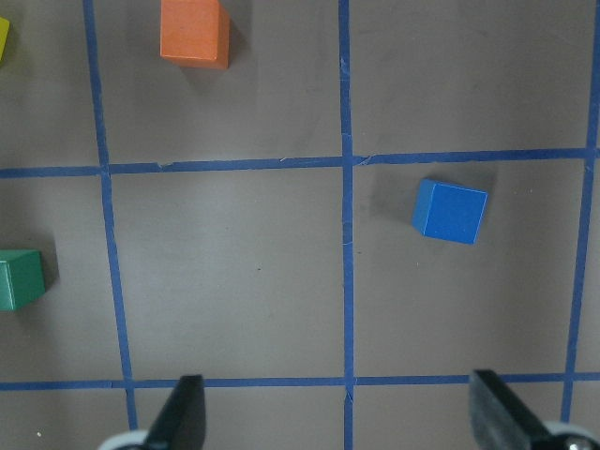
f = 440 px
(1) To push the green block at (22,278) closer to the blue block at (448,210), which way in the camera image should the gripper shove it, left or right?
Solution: Right
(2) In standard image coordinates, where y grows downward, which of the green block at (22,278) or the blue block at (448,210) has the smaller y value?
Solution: The blue block
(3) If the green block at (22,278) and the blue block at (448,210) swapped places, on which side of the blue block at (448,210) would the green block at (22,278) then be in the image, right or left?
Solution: Right
